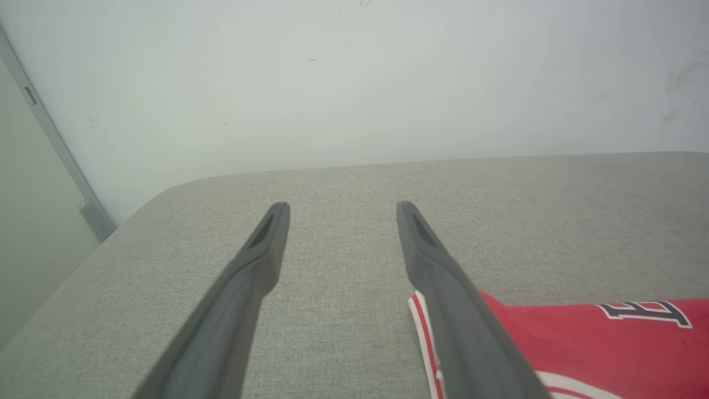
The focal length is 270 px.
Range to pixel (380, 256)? 276 millimeters
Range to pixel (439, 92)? 574 millimeters
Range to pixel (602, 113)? 606 millimeters
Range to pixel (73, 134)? 601 millimeters
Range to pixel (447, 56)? 538 millimeters
